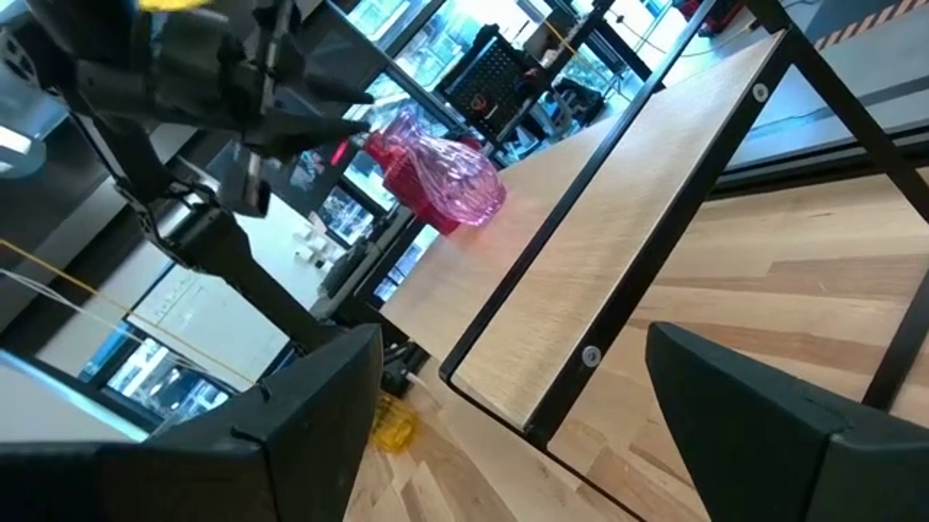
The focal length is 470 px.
the black frame rail seen at 794,52 sideways distance from gripper: right by 13.5 centimetres
gripper-frame up/down to the black frame rail seen at 794,52: up by 7.0 centimetres
the black frame rail seen at 794,52 distance along gripper axis: 13.7 centimetres
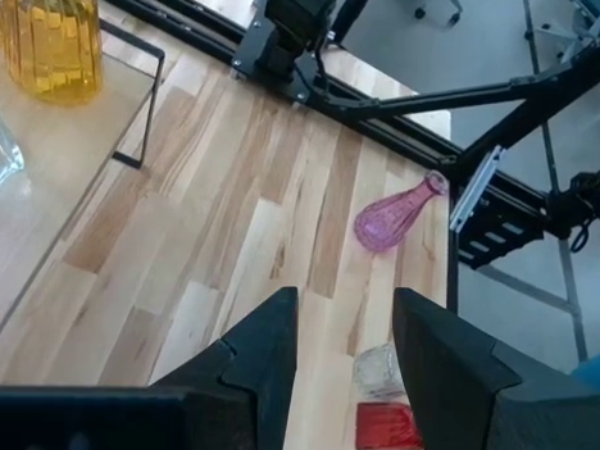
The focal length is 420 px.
the ribbed yellow vase seen at 51,45 sideways distance from gripper: left by 19.9 centimetres
gripper-frame up/down to the ribbed yellow vase seen at 51,45: up by 8.2 centimetres
the ribbed yellow vase seen at 51,45 distance along gripper axis: 22.7 centimetres
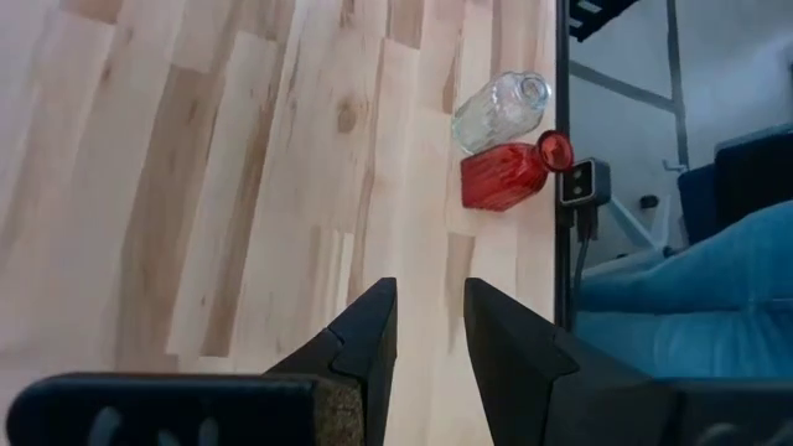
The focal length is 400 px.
the red vase sideways distance from gripper: right by 8.4 centimetres
the red vase distance along gripper axis: 25.9 centimetres
